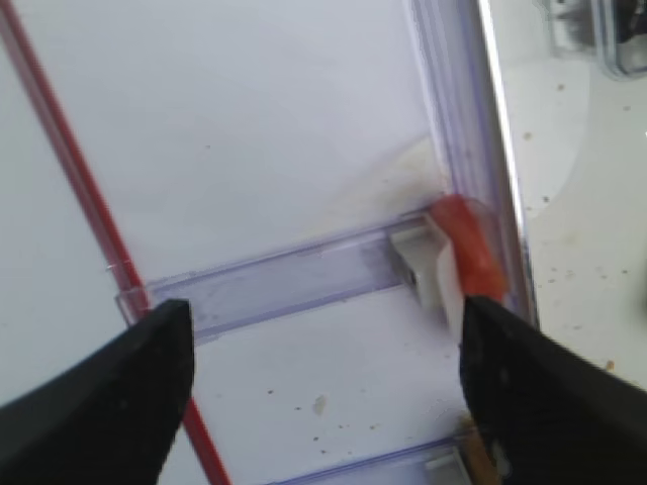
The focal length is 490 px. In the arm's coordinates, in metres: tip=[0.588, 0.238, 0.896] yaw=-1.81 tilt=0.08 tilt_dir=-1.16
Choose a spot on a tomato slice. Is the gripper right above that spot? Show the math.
Tomato slice: pixel (481, 277)
Spot straight below the gripper: (307, 198)
Offset right in the picture ≈ 0.065 m
Offset up in the picture ≈ -0.017 m
Picture right, in the arm's axes = (cos(yaw), sin(yaw)) = (cos(-1.81), sin(-1.81)) = (-0.237, -0.972)
Picture up, in the arm's axes = (-sin(yaw), cos(yaw)) = (0.972, -0.237)
Move = offset right × picture right + offset up × picture up = 0.065 × (-0.237, -0.972) + (-0.017) × (0.972, -0.237) = (-0.032, -0.059) m
Goal = tip + move = (0.588, 0.238) + (-0.032, -0.059) = (0.556, 0.179) m
Distance to move = √((-0.032)² + (-0.059)²) = 0.067 m
Lined up (within 0.02 m)? 0.067 ≥ 0.02, so no
